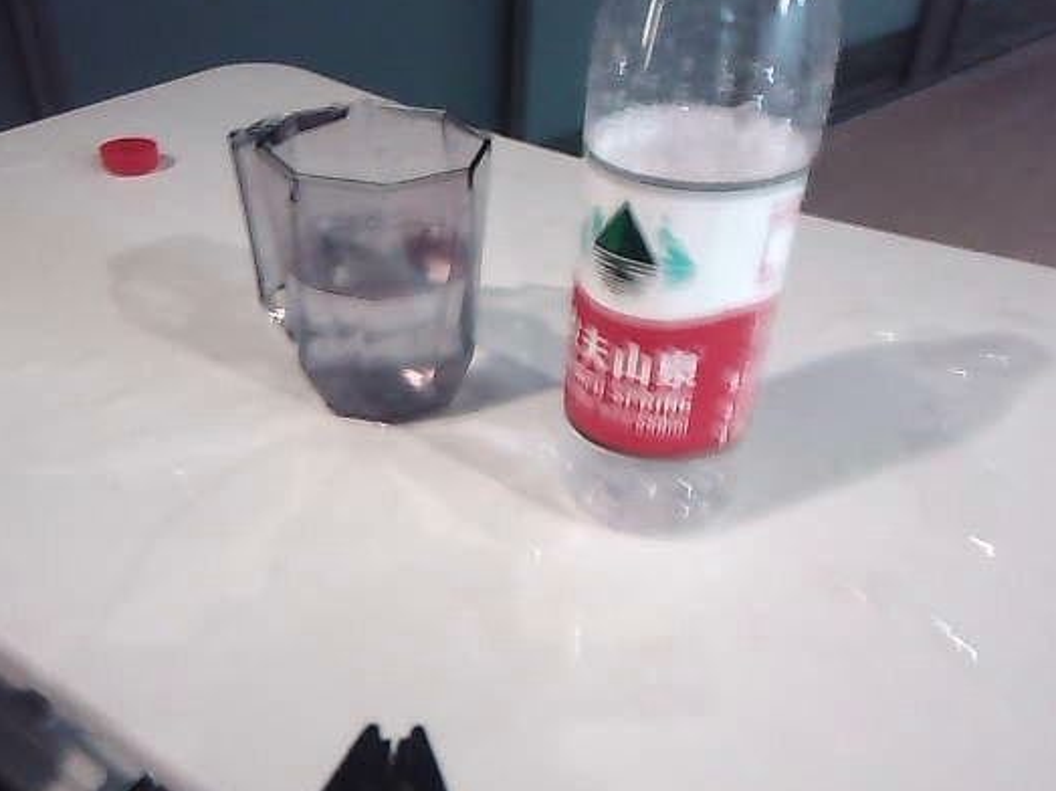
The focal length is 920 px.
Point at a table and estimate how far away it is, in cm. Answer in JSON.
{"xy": [802, 693], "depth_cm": 26.4}
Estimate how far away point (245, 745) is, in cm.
24.7
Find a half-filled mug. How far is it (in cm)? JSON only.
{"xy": [374, 259], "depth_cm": 31.0}
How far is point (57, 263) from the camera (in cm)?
46.2
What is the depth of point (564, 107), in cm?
225.6
